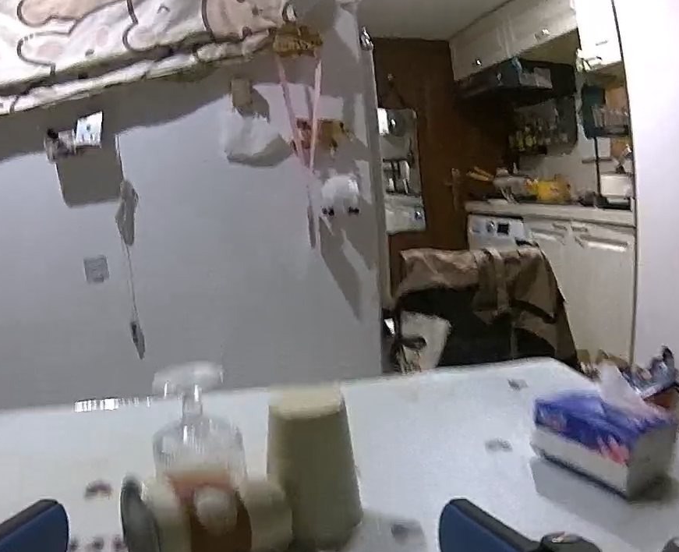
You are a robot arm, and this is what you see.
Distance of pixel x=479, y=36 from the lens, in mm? Roughly 2950mm.
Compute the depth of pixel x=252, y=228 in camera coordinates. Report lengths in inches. Roughly 50.7in.
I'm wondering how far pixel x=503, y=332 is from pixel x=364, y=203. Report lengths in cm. Roughly 45.3cm.
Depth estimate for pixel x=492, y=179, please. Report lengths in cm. Roughly 323.3cm.
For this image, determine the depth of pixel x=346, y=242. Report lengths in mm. Roughly 1328mm.
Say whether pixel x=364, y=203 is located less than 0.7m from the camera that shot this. No.
